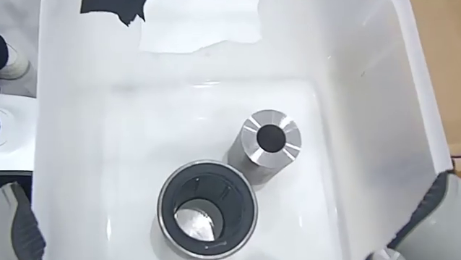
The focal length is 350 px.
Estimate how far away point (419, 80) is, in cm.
17.6
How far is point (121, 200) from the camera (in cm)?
24.2
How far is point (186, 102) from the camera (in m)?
0.265
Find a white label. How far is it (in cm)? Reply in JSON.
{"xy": [204, 21], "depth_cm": 20.7}
